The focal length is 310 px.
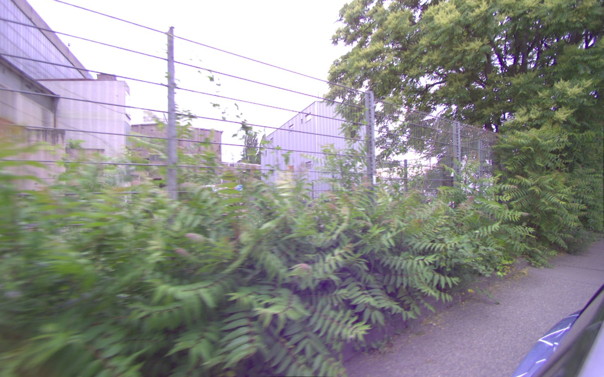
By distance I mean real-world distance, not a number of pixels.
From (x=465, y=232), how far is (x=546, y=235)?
114 inches

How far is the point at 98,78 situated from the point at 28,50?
1.23 feet

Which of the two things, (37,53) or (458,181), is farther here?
(458,181)

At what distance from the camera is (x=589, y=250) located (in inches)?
286

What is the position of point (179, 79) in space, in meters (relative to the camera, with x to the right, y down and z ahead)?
(-0.92, -0.79, 2.43)

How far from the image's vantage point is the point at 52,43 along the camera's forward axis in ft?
6.38

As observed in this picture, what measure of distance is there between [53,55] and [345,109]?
107 inches

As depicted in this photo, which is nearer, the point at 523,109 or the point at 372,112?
the point at 372,112

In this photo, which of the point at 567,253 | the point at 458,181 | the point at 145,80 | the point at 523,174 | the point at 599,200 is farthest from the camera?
the point at 599,200

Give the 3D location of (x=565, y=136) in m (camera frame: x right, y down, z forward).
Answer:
(5.76, -1.00, 6.72)

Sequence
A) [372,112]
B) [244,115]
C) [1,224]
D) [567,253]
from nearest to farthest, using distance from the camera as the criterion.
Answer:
[1,224], [244,115], [372,112], [567,253]

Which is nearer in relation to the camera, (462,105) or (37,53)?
(37,53)

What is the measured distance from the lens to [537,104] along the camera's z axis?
7.20 metres

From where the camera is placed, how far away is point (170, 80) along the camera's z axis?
95.8 inches

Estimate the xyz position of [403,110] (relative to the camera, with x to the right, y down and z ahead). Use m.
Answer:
(1.52, -1.03, 4.49)

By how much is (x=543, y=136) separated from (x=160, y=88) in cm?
715

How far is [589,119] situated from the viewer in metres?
7.40

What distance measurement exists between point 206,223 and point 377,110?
29.1 ft

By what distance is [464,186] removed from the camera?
17.4 ft

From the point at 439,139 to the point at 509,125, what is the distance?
361 centimetres

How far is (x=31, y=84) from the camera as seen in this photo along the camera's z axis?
6.29 feet

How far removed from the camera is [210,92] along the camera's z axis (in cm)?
265

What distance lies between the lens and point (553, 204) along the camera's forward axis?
5764 millimetres
